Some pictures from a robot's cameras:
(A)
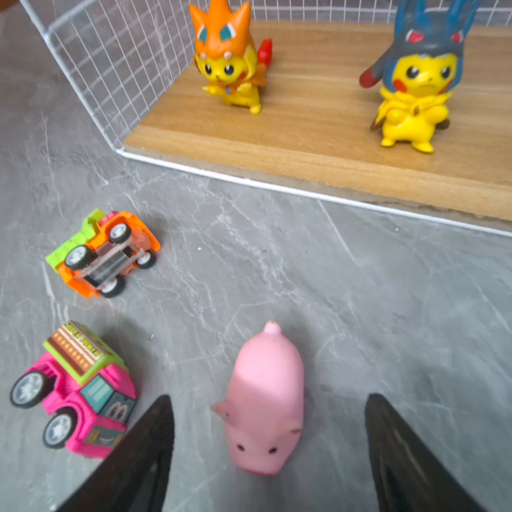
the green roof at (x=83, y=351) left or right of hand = left
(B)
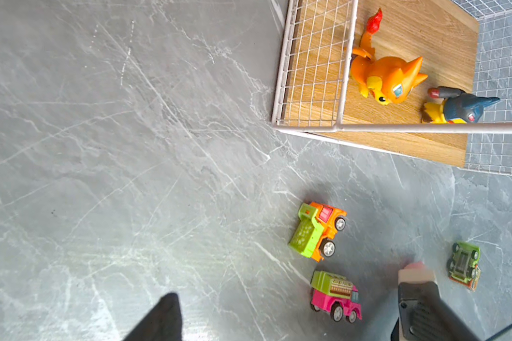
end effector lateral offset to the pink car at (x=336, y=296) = right: 3.4 centimeters
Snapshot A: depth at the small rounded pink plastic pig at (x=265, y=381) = 10.8 centimeters
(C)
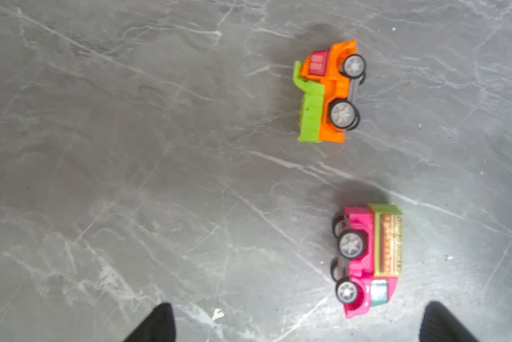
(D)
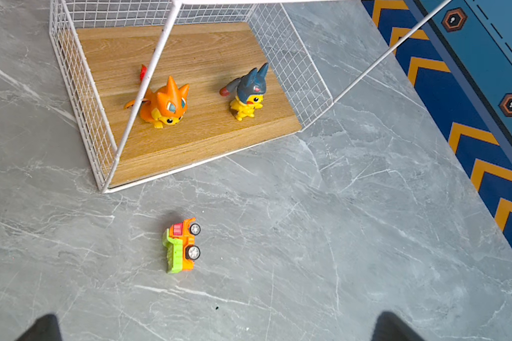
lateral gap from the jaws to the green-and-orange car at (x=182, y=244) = left: 3.4 centimeters
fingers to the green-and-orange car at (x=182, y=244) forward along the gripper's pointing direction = 19.3 centimeters
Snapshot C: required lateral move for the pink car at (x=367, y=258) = right
